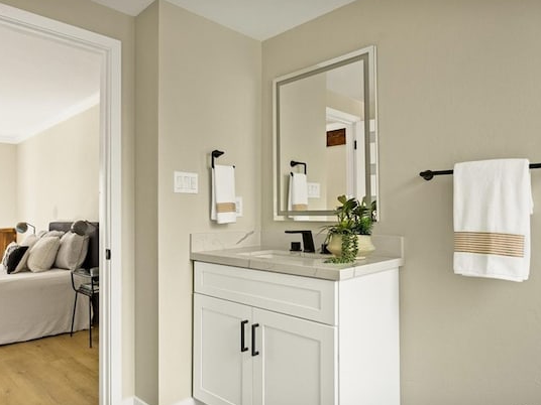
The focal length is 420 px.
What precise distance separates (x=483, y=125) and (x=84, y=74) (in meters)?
3.20

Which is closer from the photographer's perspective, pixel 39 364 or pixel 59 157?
pixel 39 364

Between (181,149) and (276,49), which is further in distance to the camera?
(276,49)

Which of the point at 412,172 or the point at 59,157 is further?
the point at 59,157

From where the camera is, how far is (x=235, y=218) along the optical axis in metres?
2.40

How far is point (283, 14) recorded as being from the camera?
7.66 ft

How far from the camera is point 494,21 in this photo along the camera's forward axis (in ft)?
5.81

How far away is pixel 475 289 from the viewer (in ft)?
5.89

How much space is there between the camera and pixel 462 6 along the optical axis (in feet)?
6.09

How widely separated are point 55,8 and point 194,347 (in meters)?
1.85

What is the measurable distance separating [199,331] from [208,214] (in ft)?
2.07

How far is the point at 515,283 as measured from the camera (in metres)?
1.69

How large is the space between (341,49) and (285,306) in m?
1.39

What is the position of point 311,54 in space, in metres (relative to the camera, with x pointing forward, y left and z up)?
(2.41, -0.23, 0.84)

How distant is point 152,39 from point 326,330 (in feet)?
5.45

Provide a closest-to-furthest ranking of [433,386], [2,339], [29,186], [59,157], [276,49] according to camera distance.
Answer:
1. [433,386]
2. [276,49]
3. [2,339]
4. [59,157]
5. [29,186]

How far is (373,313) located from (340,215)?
20.1 inches

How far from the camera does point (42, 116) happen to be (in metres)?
5.19

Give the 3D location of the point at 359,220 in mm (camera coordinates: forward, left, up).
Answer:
(2016, -423, -84)

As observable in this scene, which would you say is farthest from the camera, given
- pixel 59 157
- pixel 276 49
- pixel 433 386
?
pixel 59 157

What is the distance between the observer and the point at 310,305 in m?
1.69

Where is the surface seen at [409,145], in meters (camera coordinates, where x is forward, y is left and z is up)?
(2.01, -0.65, 0.27)

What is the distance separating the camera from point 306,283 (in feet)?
5.59
